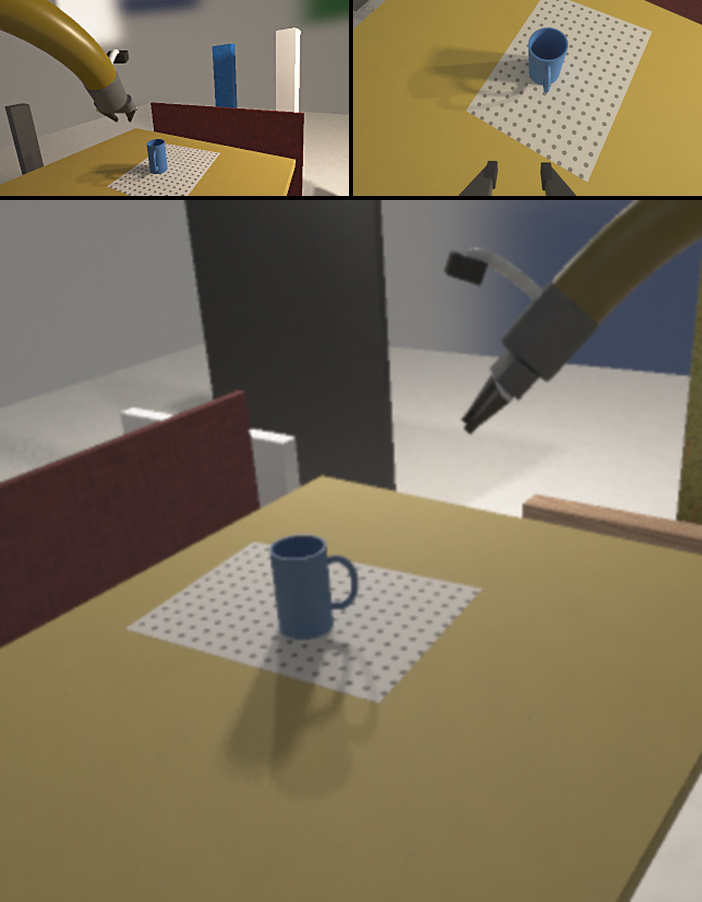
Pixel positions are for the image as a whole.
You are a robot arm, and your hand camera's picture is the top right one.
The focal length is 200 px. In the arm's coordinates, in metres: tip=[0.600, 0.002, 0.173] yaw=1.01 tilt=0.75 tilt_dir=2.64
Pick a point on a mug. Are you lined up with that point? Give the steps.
Mug: pixel (546, 49)
Where the gripper would land if lowered straight down: (526, 165)
Gap right in the picture ≈ 0.043 m
Gap up in the picture ≈ 0.241 m
Picture right, in the arm's axes = (cos(yaw), sin(yaw)) = (cos(1.01), sin(1.01)) = (0.532, 0.847)
Picture up, in the arm's axes = (-sin(yaw), cos(yaw)) = (-0.847, 0.532)
Move = gap right · picture right + gap up · picture up = 0.043 · (0.532, 0.847) + 0.241 · (-0.847, 0.532) = (-0.181, 0.165) m
Target = tip + move = (0.600, 0.002) + (-0.181, 0.165) = (0.419, 0.167) m
Length of the move = √((-0.181)² + 0.165²) = 0.245 m
Lined up (within 0.02 m)? 0.245 ≥ 0.02, so no
